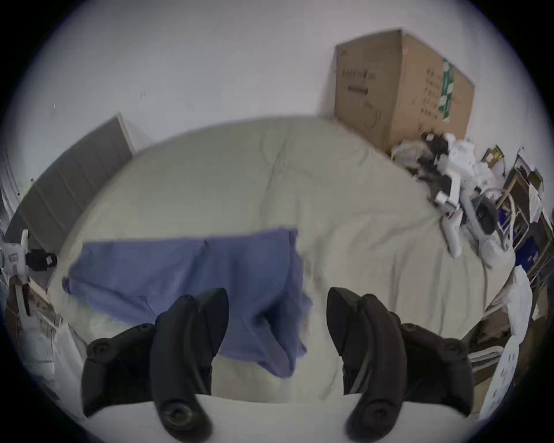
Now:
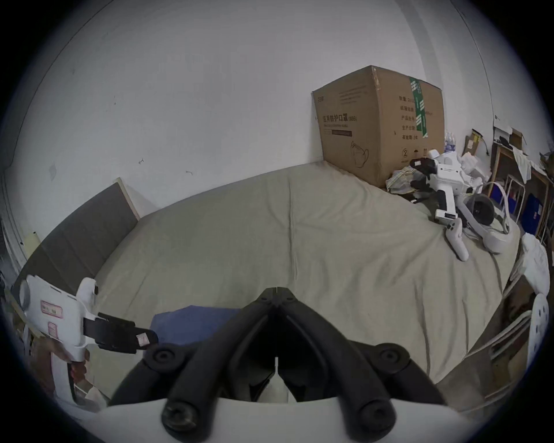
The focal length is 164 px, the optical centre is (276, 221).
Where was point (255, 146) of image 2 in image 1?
[263, 88]
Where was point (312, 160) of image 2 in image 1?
[321, 113]
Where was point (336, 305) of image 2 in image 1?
[299, 255]
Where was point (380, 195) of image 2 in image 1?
[382, 160]
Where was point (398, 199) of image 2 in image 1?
[400, 169]
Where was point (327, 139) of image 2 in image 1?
[341, 94]
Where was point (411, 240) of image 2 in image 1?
[403, 212]
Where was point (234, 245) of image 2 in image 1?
[214, 177]
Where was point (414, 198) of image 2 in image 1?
[417, 174]
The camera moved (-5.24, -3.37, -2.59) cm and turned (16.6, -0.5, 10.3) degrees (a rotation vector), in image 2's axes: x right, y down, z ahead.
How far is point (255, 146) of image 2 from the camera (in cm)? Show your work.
In image 1: (263, 88)
Lens distortion: too large to triangulate
Estimated depth: about 96.9 cm
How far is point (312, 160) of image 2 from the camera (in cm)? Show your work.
In image 1: (321, 113)
Lens distortion: too large to triangulate
Estimated depth: about 108.2 cm
